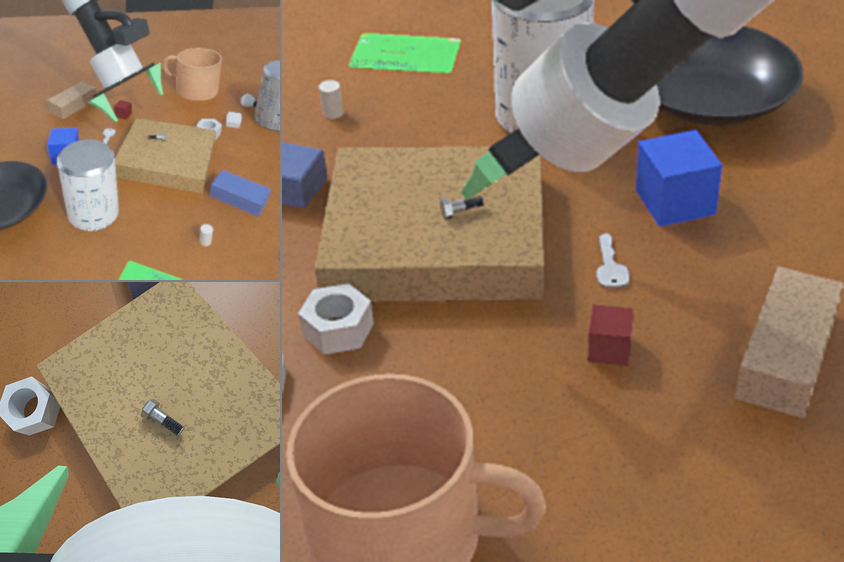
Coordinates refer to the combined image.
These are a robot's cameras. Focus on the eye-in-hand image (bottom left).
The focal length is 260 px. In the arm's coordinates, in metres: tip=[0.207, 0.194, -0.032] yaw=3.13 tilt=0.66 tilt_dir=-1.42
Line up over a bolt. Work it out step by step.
Bolt: at (161, 417)
Going straight down, the gripper lands at: (176, 476)
Gap right in the picture: about -0.009 m
Gap up in the picture: about 0.036 m
Picture right, in the arm's axes = (cos(yaw), sin(yaw)) = (cos(3.13), sin(3.13)) = (-1.000, 0.012)
Picture up, in the arm's axes = (-sin(yaw), cos(yaw)) = (-0.012, -1.000)
Move = gap right * picture right + gap up * picture up = -0.009 * (-1.000, 0.012) + 0.036 * (-0.012, -1.000) = (0.009, -0.036) m
Goal = tip + move = (0.207, 0.194) + (0.009, -0.036) = (0.216, 0.158) m
Length of the move = sqrt(0.009^2 + (-0.036)^2) = 0.037 m
Already lined up (within 0.02 m)? 0.037 >= 0.02, so no
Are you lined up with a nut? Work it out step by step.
Nut: at (18, 403)
Going straight down, the gripper lands at: (176, 476)
Gap right in the picture: about -0.129 m
Gap up in the picture: about 0.056 m
Picture right, in the arm's axes = (cos(yaw), sin(yaw)) = (cos(3.13), sin(3.13)) = (-1.000, 0.012)
Picture up, in the arm's axes = (-sin(yaw), cos(yaw)) = (-0.012, -1.000)
Move = gap right * picture right + gap up * picture up = -0.129 * (-1.000, 0.012) + 0.056 * (-0.012, -1.000) = (0.128, -0.058) m
Goal = tip + move = (0.207, 0.194) + (0.128, -0.058) = (0.335, 0.136) m
Length of the move = sqrt(0.128^2 + (-0.058)^2) = 0.141 m
Lined up (within 0.02 m)? 0.141 >= 0.02, so no
